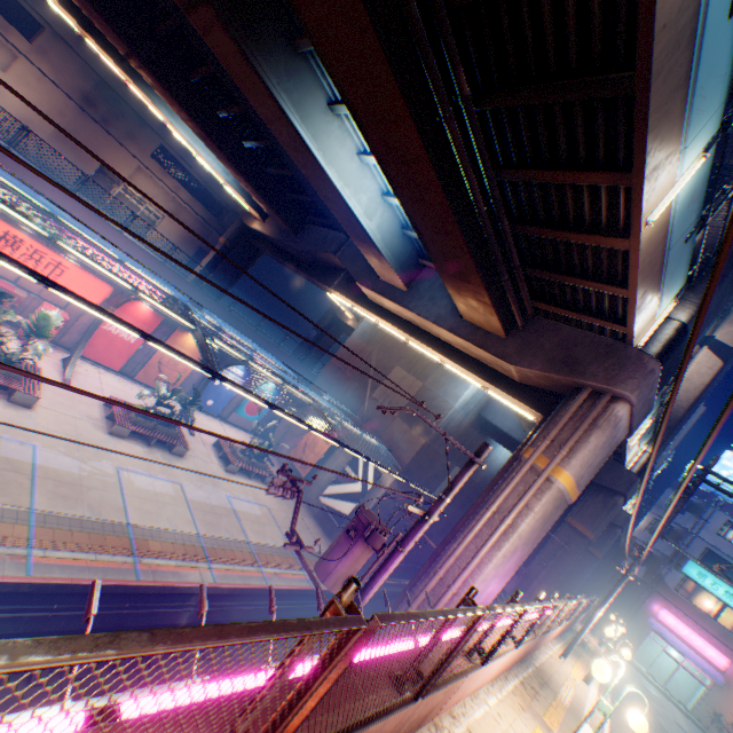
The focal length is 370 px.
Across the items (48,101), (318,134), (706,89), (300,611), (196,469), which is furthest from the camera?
(48,101)

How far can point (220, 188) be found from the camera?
130ft

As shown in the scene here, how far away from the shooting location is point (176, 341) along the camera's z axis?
23.6 metres

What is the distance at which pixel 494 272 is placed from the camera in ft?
36.4

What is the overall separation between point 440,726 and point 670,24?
10.6 meters

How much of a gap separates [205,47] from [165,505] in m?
18.9

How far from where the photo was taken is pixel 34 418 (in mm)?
14281

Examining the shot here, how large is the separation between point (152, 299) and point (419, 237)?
900cm

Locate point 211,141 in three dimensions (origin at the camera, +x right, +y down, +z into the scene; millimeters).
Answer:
(-8178, -11859, 19312)

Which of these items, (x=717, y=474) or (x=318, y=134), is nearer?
(x=318, y=134)

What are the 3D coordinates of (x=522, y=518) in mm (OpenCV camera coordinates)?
(4662, 4526, 10930)

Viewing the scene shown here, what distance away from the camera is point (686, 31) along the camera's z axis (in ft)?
17.5

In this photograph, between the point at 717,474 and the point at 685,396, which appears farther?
the point at 685,396

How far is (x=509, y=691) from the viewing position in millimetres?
8375

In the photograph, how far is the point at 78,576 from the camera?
10.3m

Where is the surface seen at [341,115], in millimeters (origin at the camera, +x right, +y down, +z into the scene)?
(-783, -7990, 11648)

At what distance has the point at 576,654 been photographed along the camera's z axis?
16859 millimetres

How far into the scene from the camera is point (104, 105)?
3158 centimetres

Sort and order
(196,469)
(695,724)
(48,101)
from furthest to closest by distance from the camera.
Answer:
(48,101)
(695,724)
(196,469)

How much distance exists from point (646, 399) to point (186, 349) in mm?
24373

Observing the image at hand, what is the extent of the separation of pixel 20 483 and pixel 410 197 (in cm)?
1458

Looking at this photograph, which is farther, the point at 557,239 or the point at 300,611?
the point at 300,611

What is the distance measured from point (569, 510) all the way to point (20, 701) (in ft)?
88.3
